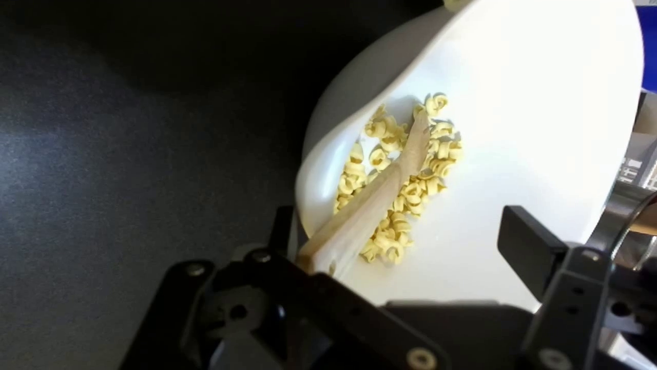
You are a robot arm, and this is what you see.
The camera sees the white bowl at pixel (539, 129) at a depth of 14 inches.
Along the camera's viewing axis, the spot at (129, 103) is 10 inches out.
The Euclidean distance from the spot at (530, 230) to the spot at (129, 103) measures 10 inches.
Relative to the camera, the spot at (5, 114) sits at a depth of 9 inches.
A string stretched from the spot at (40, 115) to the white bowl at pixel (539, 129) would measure 15 inches.
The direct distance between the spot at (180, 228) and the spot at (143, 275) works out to 2 inches.
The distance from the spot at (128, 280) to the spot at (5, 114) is 5 inches.
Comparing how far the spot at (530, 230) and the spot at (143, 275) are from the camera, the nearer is the spot at (530, 230).
